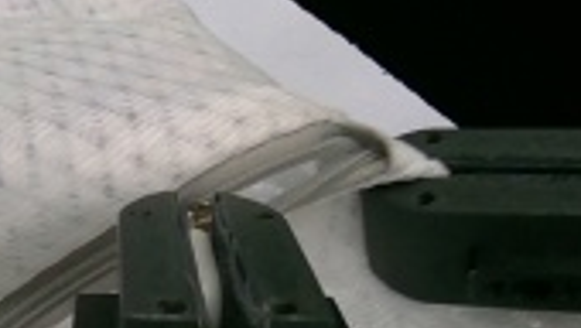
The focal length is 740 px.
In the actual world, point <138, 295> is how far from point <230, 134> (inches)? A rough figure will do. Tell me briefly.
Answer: Estimated: 2 in.
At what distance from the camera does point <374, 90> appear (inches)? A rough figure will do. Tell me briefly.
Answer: It's about 11 in away.
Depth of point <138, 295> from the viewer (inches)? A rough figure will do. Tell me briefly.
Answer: 3 in, roughly.
